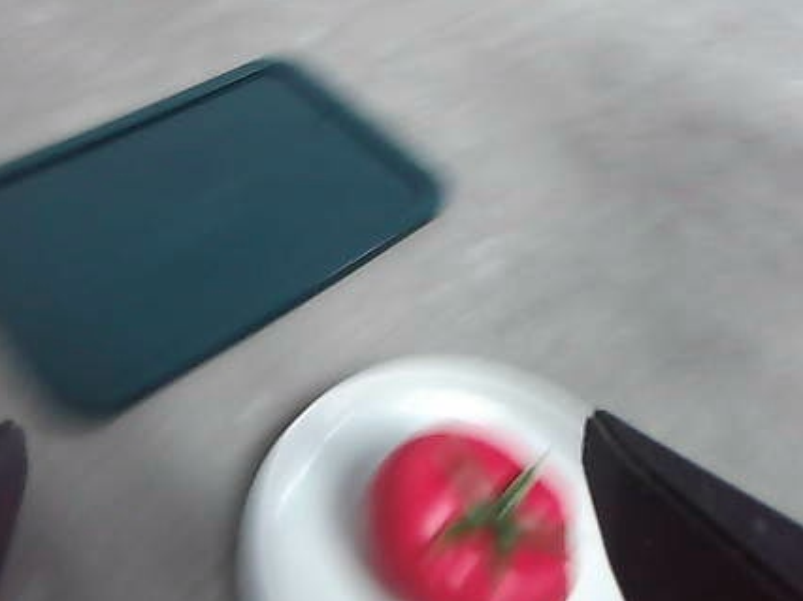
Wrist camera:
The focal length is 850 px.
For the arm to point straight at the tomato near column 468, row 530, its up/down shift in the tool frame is 14.5 cm down.
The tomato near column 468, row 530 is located 22.2 cm from the end effector's fingertips.
